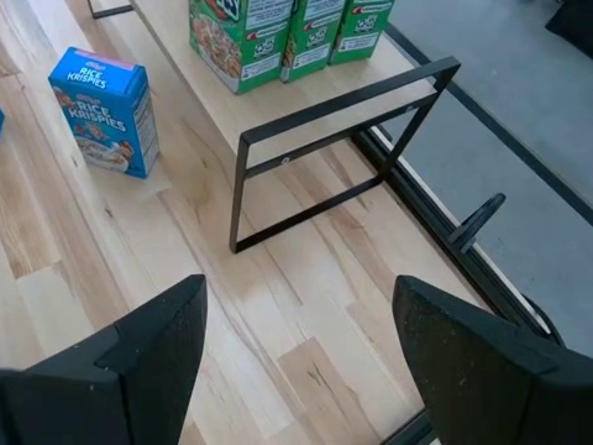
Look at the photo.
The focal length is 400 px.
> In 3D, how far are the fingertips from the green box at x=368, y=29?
289 mm
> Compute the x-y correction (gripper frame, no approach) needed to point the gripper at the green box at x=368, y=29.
right by 72 mm; up by 91 mm
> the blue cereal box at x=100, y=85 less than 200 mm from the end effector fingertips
no
